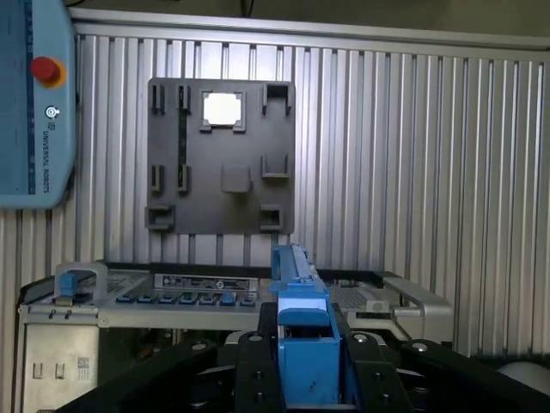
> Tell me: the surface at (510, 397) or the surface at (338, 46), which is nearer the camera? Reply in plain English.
Going with the surface at (510, 397).
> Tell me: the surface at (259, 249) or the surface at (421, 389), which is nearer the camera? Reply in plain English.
Going with the surface at (421, 389).
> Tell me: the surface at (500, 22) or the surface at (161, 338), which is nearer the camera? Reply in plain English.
Going with the surface at (161, 338).
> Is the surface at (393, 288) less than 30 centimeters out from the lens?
No.
